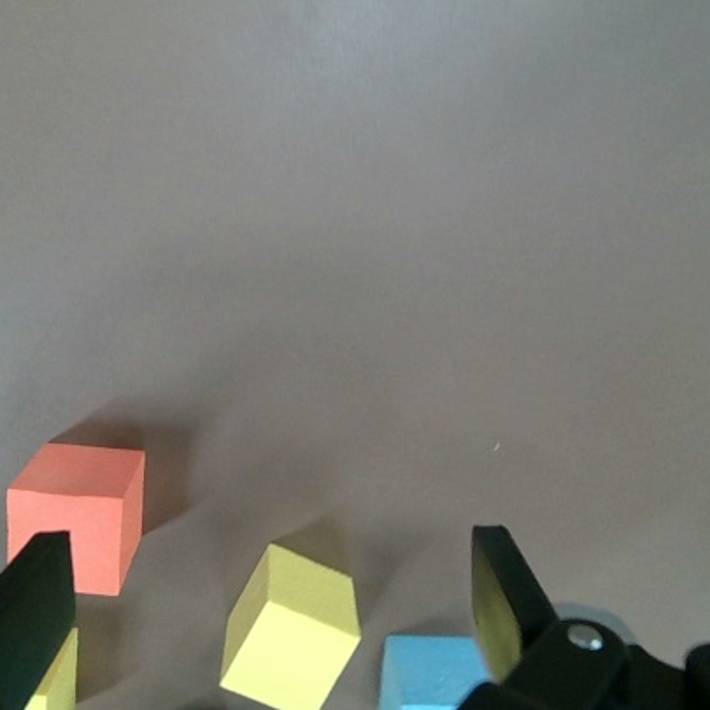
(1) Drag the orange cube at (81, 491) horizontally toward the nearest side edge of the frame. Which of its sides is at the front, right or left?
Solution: Left
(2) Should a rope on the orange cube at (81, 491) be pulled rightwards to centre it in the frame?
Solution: Yes
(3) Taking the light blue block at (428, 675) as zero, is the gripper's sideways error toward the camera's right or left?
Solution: Left
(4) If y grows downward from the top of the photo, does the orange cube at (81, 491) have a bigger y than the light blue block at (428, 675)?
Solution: No
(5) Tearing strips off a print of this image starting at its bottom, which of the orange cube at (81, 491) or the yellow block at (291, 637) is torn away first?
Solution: The yellow block
